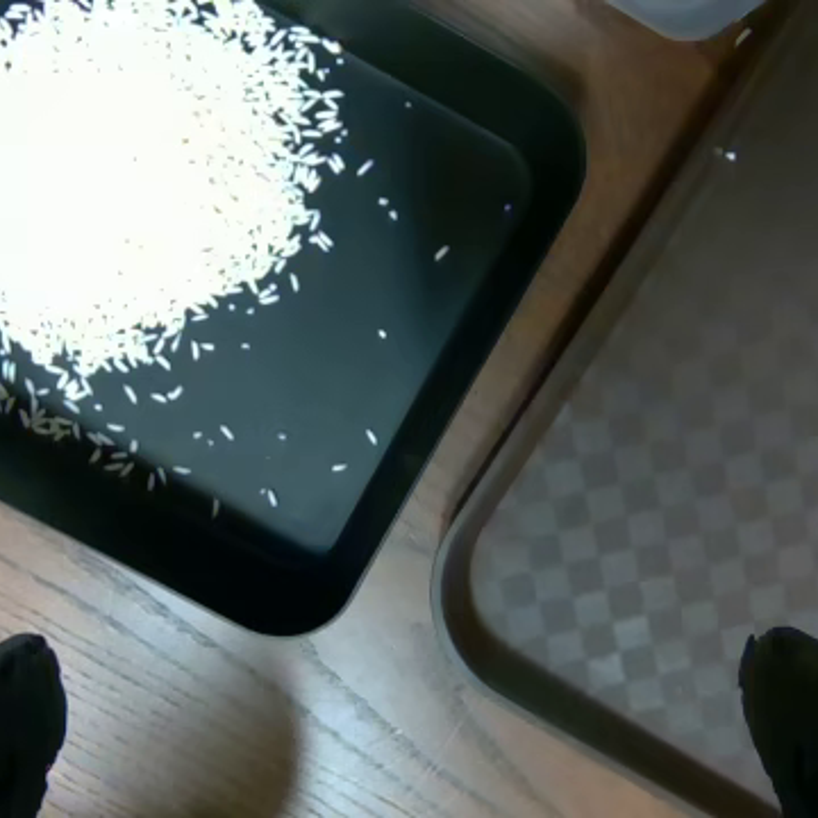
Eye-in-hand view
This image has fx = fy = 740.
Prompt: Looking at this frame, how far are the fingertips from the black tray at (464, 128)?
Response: 20.0 cm

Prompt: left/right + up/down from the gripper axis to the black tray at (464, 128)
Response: right by 2.3 cm, then up by 4.9 cm

